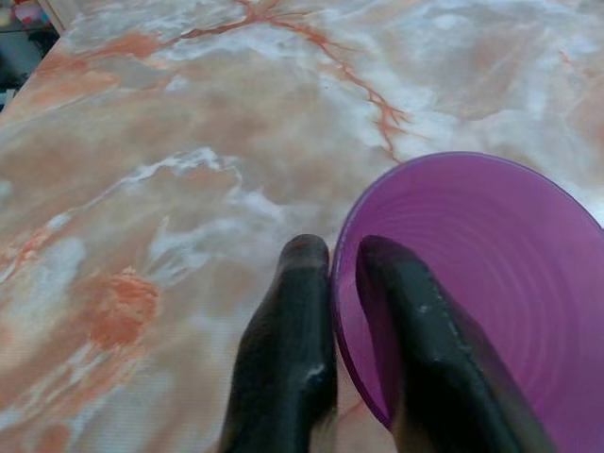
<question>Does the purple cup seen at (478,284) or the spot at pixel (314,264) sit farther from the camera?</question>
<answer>The purple cup seen at (478,284).</answer>
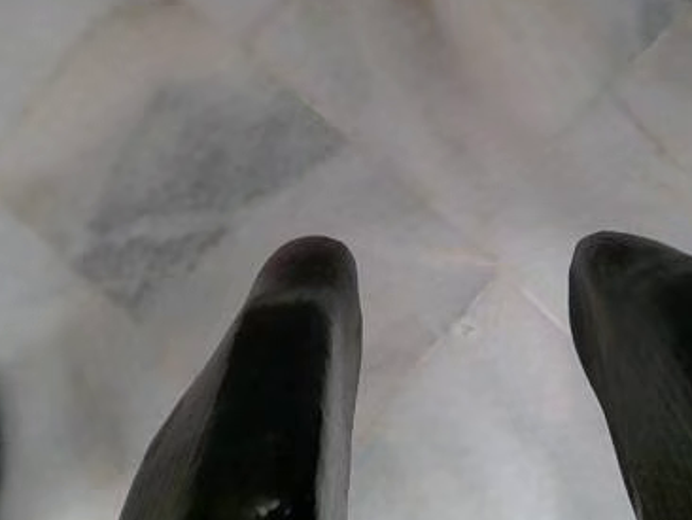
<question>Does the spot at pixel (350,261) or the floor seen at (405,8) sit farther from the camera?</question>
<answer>The floor seen at (405,8).</answer>
